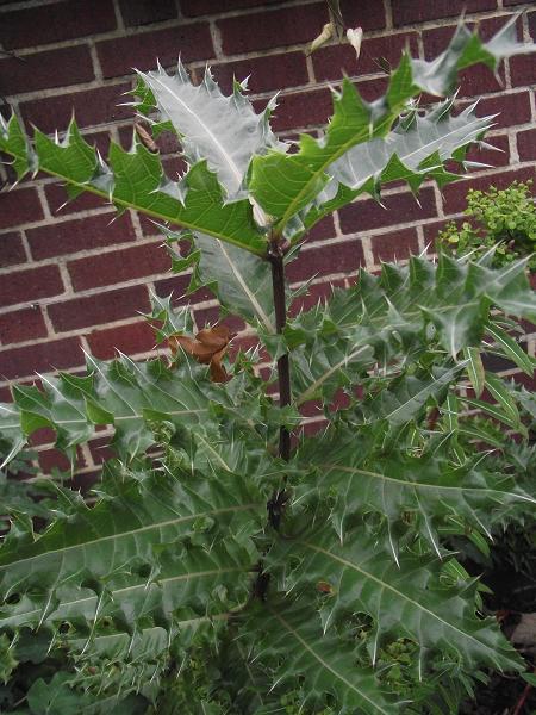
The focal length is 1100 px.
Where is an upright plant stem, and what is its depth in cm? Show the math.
Location: (285, 358)
Edge pixels: (273, 241), (287, 460)
Size in the image = √((287 - 273)² + (460 - 241)²) = 219 px
Actual size ≈ 25.7 cm
Distance = focal length · actual size / size in the image = 1100 · 25.7 / 219 = 129.1 cm
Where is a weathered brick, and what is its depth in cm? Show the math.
Location: (155, 48)
Edge pixels: (99, 58), (211, 38)
Size in the image = √((211 - 99)² + (58 - 38)²) = 114 px
Actual size ≈ 20.6 cm
Distance = focal length · actual size / size in the image = 1100 · 20.6 / 114 = 198.8 cm
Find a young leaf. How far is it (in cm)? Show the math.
Location: (212, 124)
Edge pixels: (141, 72), (250, 160)
Size in the image = √((250 - 141)² + (160 - 72)²) = 140 px
Actual size ≈ 17.3 cm
Distance = focal length · actual size / size in the image = 1100 · 17.3 / 140 = 135.9 cm
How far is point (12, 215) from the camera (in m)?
2.054
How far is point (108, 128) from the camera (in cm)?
203.0
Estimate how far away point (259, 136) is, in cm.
133.3
